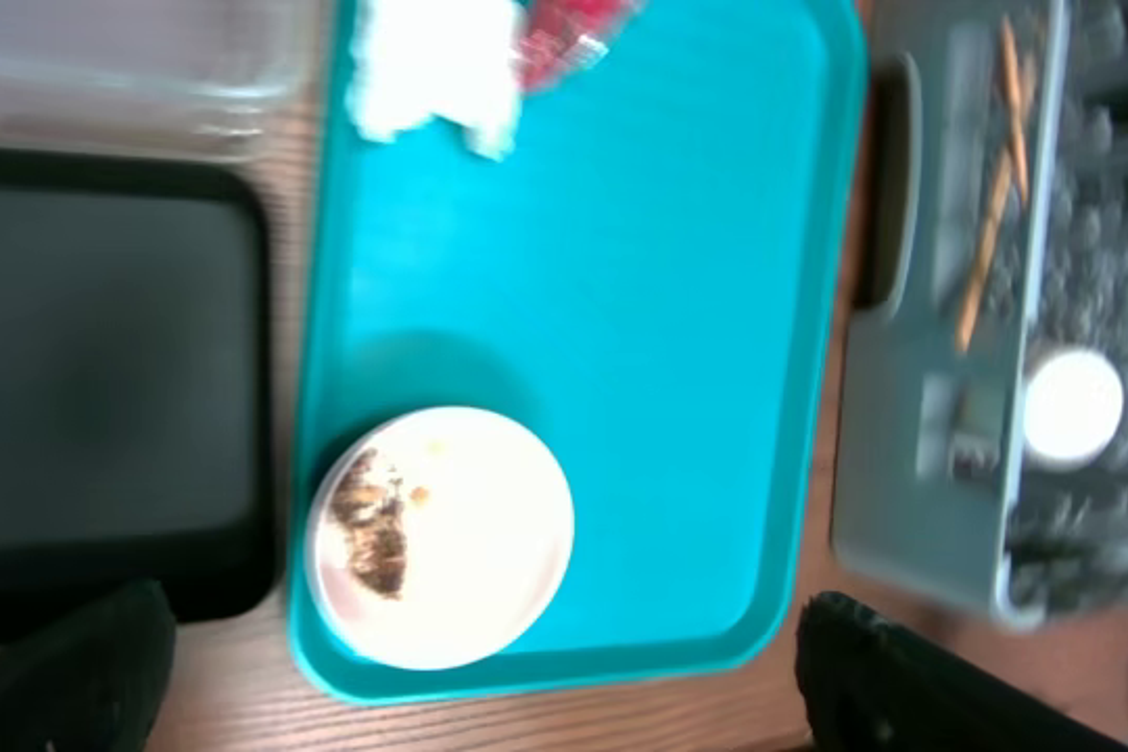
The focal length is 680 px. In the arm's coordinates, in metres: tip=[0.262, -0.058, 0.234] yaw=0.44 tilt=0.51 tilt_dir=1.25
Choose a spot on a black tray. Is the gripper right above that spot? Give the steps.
Black tray: at (42, 306)
Spot straight below the gripper: (305, 406)
Offset right in the picture ≈ -0.104 m
Offset up in the picture ≈ 0.045 m
Picture right, in the arm's axes = (cos(yaw), sin(yaw)) = (cos(0.44), sin(0.44)) = (0.905, 0.426)
Picture up, in the arm's axes = (-sin(yaw), cos(yaw)) = (-0.426, 0.905)
Move = offset right * picture right + offset up * picture up = -0.104 * (0.905, 0.426) + 0.045 * (-0.426, 0.905) = (-0.113, -0.004) m
New position = tip + move = (0.262, -0.058) + (-0.113, -0.004) = (0.149, -0.062) m
Distance to move = sqrt((-0.113)^2 + (-0.004)^2) = 0.113 m
Lined up (within 0.02 m)? 0.113 >= 0.02, so no
